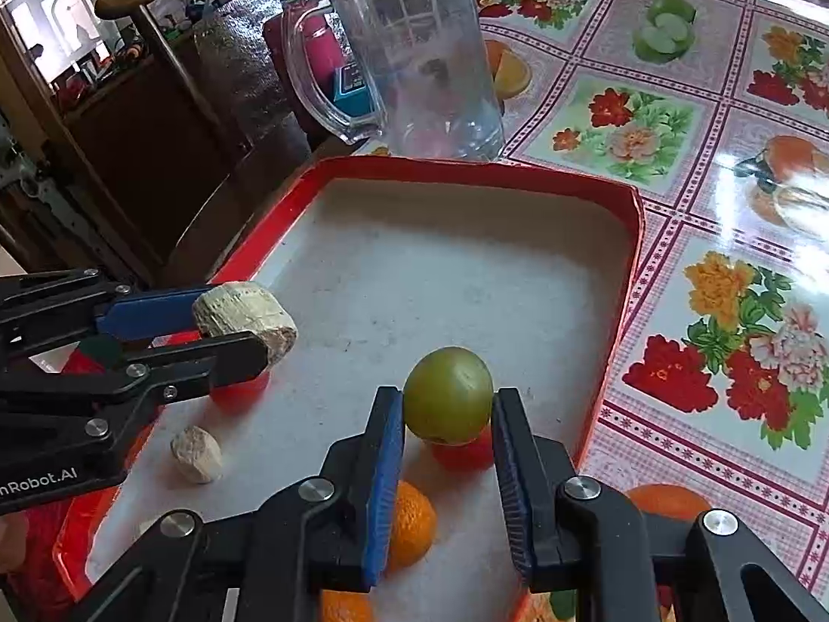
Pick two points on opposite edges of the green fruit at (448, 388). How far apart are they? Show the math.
Physical size ≈ 2.7 cm
Opposite edges: (441, 443), (454, 346)
Size in pixels = √((454 − 441)² + (443 − 346)²) = 98 px
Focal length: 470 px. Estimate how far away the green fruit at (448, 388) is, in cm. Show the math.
Distance = focal length × physical size / size in pixels = 470 × 2.7 / 98 = 12.9 cm
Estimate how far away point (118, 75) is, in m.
0.825
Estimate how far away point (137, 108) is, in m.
0.875
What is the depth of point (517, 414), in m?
0.106
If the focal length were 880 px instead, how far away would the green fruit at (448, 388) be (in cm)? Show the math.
Distance = focal length × physical size / size in pixels = 880 × 2.7 / 98 = 24.2 cm
